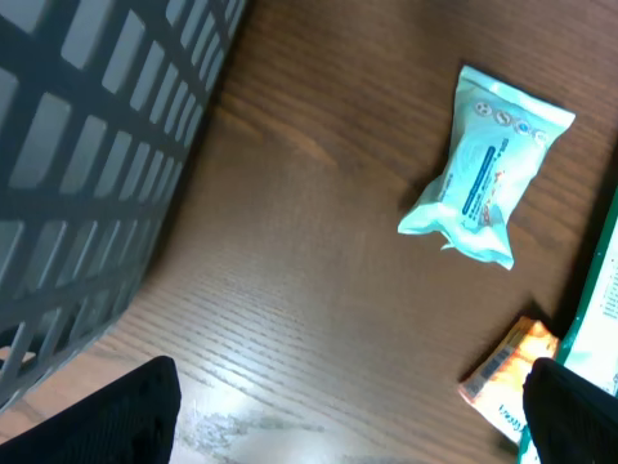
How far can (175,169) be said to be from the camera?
0.251 metres

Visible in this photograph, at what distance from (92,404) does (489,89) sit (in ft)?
0.983

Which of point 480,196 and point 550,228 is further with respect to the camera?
point 550,228

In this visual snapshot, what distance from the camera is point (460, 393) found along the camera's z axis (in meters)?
0.300

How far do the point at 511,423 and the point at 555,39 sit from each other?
28.2 centimetres

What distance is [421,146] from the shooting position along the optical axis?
30.1 centimetres

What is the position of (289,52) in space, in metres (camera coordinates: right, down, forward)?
(-0.014, -0.130, 0.304)

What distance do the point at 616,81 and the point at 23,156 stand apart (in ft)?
1.217

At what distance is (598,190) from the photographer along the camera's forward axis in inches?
11.70

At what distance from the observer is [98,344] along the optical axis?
1.011 ft

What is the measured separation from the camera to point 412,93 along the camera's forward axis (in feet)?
0.989

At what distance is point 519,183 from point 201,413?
27.9 centimetres

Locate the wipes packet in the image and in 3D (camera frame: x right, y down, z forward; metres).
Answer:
(487,168), at (0.117, -0.042, 0.265)

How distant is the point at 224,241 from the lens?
30.5 cm

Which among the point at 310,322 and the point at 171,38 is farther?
the point at 310,322

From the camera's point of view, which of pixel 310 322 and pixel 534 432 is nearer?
pixel 534 432

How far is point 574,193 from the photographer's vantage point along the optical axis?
11.72 inches

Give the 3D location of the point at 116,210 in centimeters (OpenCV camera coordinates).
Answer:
(-8.2, -0.9, 18.7)
